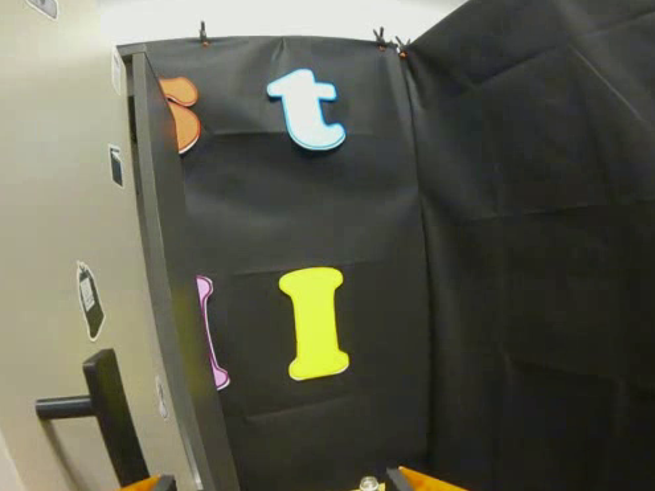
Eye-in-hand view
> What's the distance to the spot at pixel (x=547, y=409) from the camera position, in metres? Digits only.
0.837
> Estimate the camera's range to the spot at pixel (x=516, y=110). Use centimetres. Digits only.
86.8
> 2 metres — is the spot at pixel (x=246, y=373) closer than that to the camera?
Yes
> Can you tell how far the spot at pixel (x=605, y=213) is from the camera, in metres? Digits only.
0.709
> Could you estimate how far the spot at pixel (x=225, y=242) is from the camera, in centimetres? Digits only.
106.8
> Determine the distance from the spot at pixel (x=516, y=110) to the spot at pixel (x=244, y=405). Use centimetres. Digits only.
108.9
